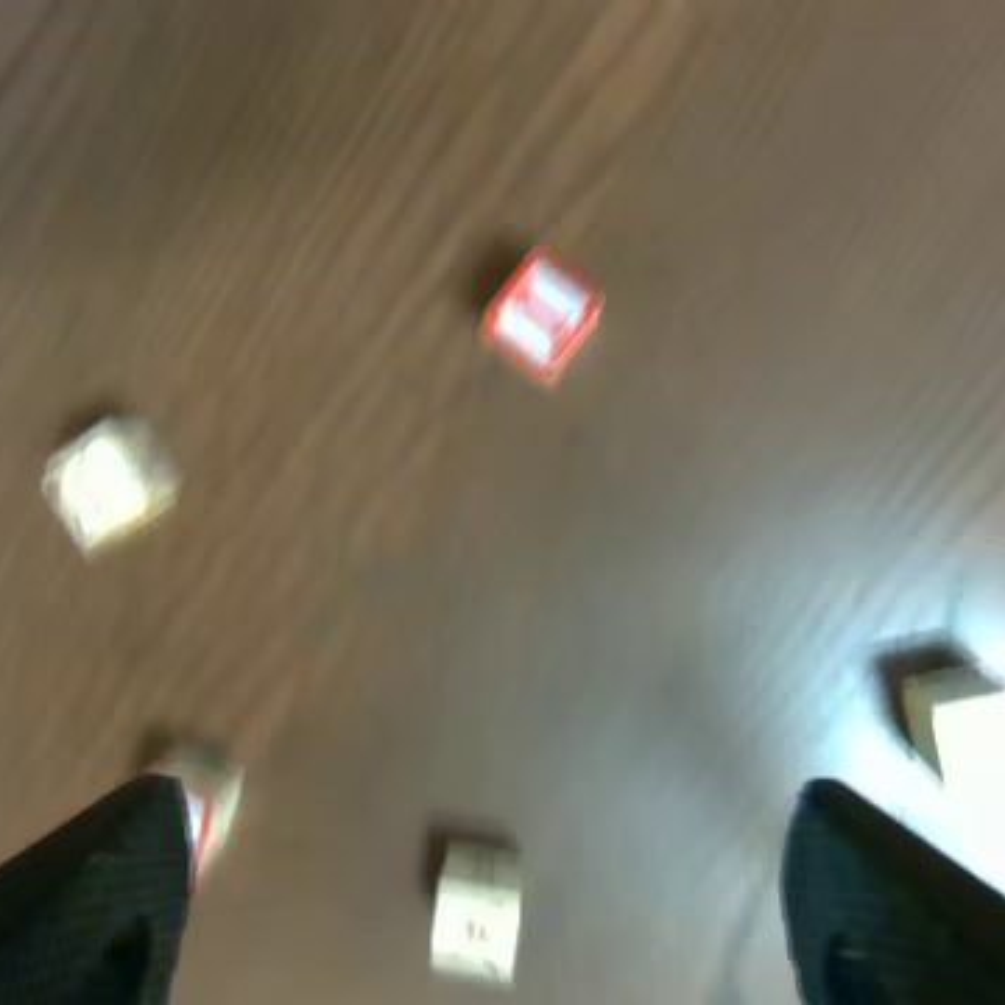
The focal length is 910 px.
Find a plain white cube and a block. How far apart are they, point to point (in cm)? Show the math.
Plain white cube: pixel (475, 939), depth ≈ 33.0 cm
Block: pixel (542, 311), depth ≈ 30.1 cm
Difference in the image plane ≈ 22.4 cm
Depth difference = 33.0 - 30.1 = 2.9 cm
Straight-line distance = √(difference in the image plane² + depth difference²) = √(22.4² + 2.9²) = 22.6 cm
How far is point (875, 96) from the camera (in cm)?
31.0
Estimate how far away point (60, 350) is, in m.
0.352
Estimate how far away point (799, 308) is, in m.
0.321
